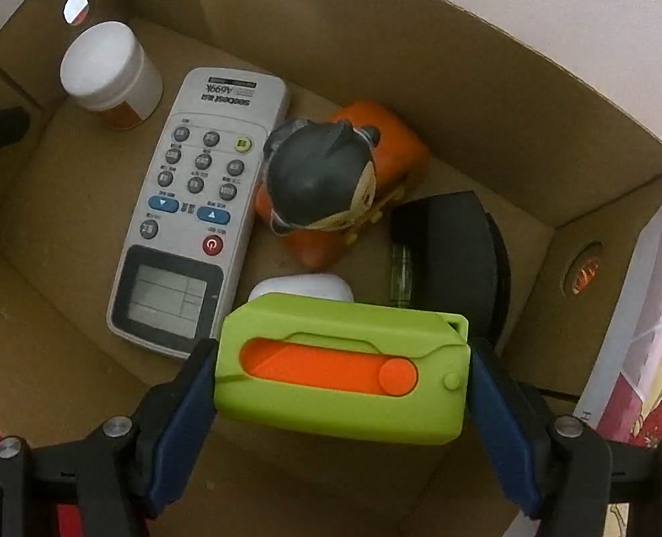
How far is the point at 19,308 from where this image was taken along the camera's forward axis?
17.0 cm

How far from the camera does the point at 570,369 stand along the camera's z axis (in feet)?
0.443

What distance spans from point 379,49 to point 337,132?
58 millimetres

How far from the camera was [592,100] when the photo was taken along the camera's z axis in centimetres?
11.1

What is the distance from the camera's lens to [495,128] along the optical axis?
0.518 feet

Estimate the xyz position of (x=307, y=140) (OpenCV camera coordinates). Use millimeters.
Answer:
(-7, -40, 124)

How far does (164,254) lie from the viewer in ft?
0.618

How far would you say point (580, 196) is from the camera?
164 millimetres

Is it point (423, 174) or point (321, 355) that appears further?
point (423, 174)

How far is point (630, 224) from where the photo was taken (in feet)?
0.436

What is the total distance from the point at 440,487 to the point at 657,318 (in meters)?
0.132

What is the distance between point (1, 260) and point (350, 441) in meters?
0.234

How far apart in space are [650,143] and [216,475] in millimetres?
218

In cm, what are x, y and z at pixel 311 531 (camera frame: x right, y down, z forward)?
(-0.9, 11.5, 15.3)

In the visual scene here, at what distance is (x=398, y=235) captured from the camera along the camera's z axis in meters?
0.190

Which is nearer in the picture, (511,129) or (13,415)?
(13,415)

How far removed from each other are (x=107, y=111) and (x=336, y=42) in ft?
0.423

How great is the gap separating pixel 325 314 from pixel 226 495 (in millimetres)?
99

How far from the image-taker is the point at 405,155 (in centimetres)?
17.5

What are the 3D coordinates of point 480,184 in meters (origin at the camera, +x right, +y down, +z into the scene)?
(0.080, -0.044, 0.206)
